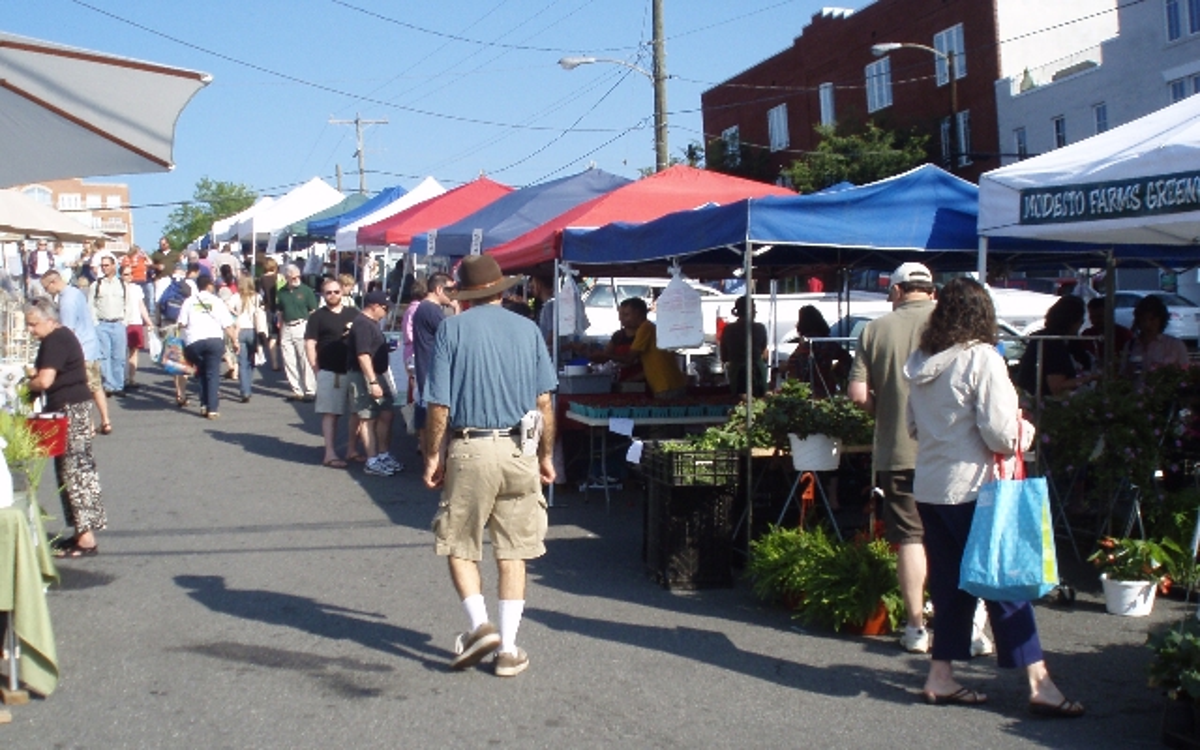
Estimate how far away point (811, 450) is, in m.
7.441
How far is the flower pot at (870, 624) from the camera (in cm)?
657.8
